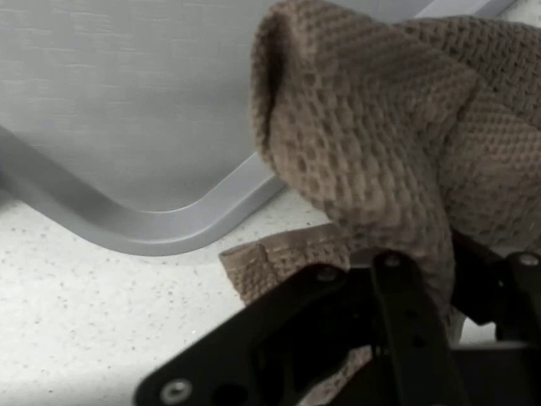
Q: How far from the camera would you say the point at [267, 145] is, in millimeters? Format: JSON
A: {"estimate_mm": 140}
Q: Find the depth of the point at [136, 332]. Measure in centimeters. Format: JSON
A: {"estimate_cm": 33.1}
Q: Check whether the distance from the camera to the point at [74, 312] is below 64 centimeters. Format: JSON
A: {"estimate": true}
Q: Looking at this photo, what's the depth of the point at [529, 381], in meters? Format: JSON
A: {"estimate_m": 0.081}
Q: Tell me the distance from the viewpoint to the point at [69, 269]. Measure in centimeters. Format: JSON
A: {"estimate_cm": 29.8}
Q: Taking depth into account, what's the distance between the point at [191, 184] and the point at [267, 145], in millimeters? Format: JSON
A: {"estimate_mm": 133}
